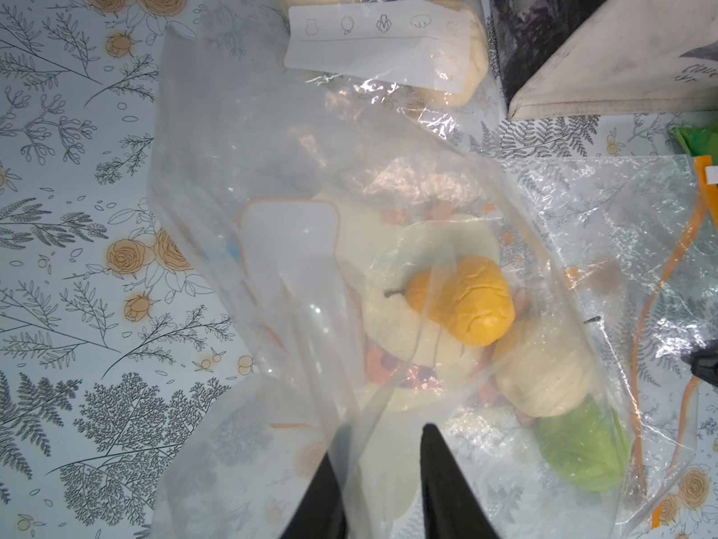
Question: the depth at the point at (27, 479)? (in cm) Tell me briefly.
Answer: Seen from the camera, the point at (27, 479) lies at a depth of 24.6 cm.

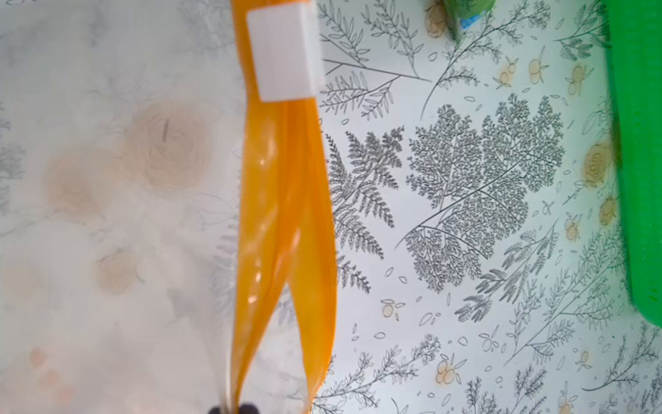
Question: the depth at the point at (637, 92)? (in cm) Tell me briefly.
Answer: Seen from the camera, the point at (637, 92) lies at a depth of 36.7 cm.

